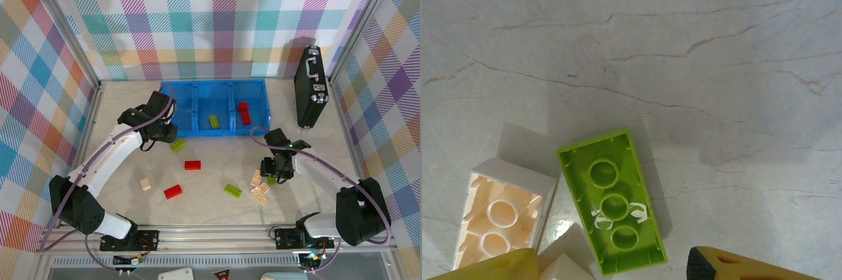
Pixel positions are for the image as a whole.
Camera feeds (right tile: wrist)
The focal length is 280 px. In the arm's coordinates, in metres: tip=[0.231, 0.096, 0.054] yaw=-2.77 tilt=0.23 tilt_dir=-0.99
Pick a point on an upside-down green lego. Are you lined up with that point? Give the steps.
Upside-down green lego: pixel (612, 202)
Spot straight below the gripper: (616, 219)
Gap right in the picture ~ -0.002 m
Gap up in the picture ~ 0.007 m
Picture right, in the arm's axes = (cos(yaw), sin(yaw)) = (cos(-2.77), sin(-2.77)) = (-0.932, -0.363)
Picture up, in the arm's axes = (-sin(yaw), cos(yaw)) = (0.363, -0.932)
Move = gap right * picture right + gap up * picture up = -0.002 * (-0.932, -0.363) + 0.007 * (0.363, -0.932) = (0.004, -0.006) m
Goal = tip + move = (0.231, 0.096) + (0.004, -0.006) = (0.235, 0.090) m
Length of the move = sqrt(0.004**2 + (-0.006)**2) = 0.007 m
Lined up (within 0.02 m)? 0.007 < 0.02, so yes
